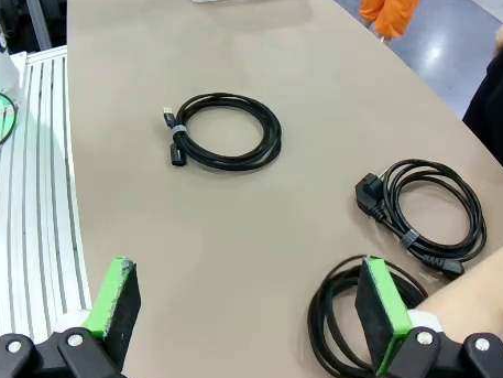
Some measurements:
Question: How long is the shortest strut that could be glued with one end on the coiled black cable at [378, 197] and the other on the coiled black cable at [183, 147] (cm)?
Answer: 11.2 cm.

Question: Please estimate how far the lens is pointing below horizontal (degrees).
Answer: 52 deg.

